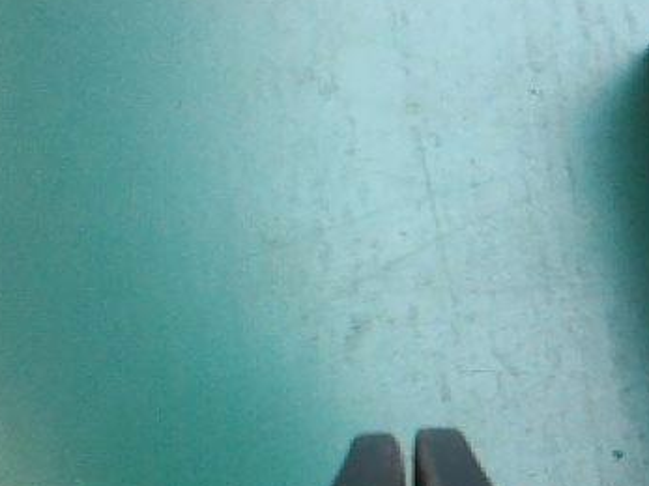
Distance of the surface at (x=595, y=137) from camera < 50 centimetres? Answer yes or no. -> Yes.
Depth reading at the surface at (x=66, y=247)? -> 29.4 centimetres.
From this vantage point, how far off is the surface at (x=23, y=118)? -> 29.9 centimetres.
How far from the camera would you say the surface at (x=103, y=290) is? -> 29.2 centimetres.
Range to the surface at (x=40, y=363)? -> 28.7 centimetres.
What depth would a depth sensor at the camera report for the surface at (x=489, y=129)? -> 30.8 centimetres.
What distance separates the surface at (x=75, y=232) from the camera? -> 29.4 centimetres.
